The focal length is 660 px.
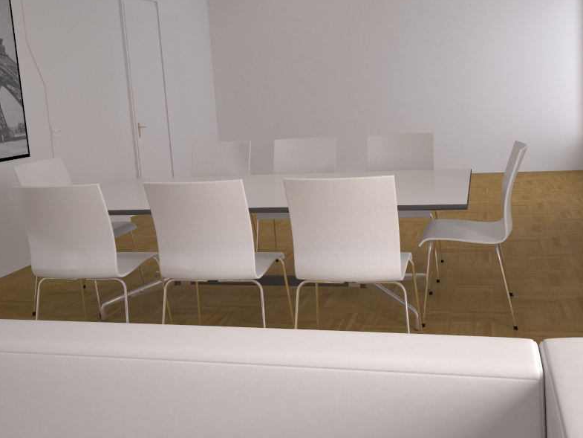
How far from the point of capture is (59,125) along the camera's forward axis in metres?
5.86

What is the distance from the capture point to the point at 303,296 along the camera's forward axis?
4.19 metres

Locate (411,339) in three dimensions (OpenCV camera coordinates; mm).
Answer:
(213, 212, 1169)

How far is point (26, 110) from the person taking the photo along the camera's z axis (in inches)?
215

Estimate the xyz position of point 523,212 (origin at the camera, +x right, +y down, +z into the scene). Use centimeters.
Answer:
(219, -6, 615)

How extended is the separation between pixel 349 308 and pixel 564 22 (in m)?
6.04

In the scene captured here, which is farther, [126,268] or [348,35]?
[348,35]

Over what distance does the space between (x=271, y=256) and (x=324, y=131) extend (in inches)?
241

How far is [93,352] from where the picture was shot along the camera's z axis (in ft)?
4.10

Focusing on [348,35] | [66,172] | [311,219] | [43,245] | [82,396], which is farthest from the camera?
[348,35]

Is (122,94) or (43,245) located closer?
(43,245)

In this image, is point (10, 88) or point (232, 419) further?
point (10, 88)

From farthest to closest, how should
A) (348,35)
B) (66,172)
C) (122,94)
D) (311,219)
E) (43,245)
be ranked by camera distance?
(348,35) > (122,94) > (66,172) > (43,245) > (311,219)

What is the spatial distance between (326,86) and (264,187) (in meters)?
5.47

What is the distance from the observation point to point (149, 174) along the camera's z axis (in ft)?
25.3

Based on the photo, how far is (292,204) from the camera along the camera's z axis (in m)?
2.85

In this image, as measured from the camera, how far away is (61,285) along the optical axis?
4858 millimetres

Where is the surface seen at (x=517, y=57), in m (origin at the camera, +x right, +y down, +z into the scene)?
(2.93, -2.09, 8.34)

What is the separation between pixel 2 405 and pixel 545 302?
3172mm

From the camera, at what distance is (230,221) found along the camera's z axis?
2955 millimetres

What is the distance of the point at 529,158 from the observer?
8568mm

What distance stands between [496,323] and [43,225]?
2358mm

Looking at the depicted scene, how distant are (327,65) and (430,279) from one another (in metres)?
5.38
